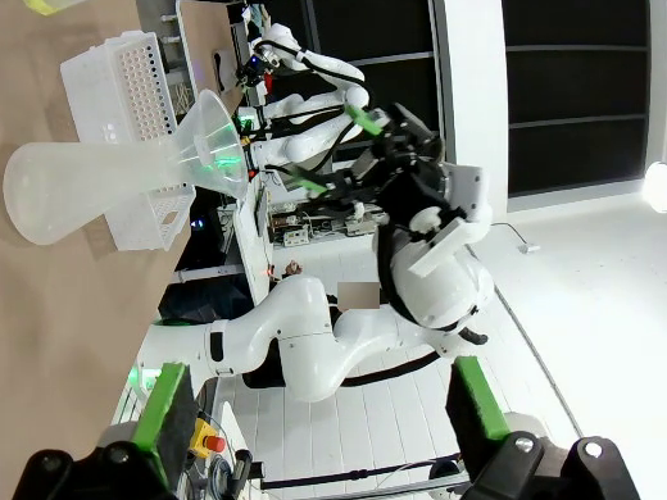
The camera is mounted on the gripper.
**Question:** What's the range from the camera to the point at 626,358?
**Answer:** About 3.00 m

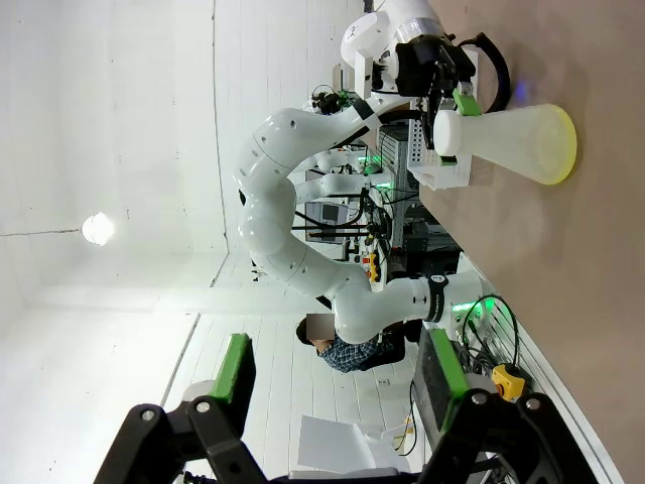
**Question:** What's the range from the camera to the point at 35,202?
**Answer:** About 4.21 m

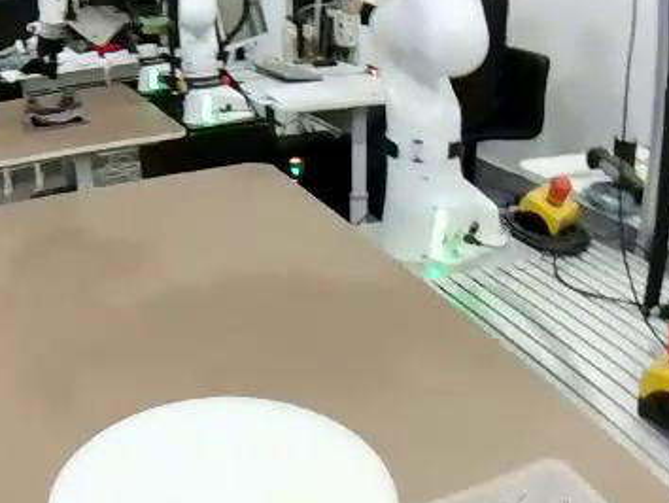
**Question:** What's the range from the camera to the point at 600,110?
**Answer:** About 3.07 m

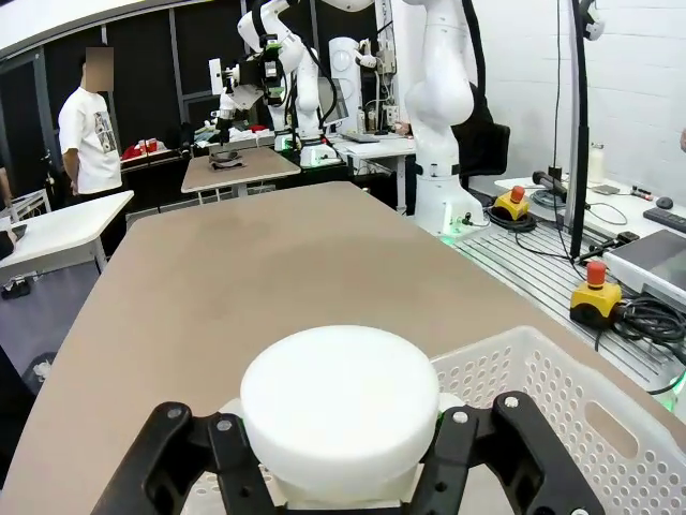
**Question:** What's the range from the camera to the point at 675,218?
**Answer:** About 0.86 m

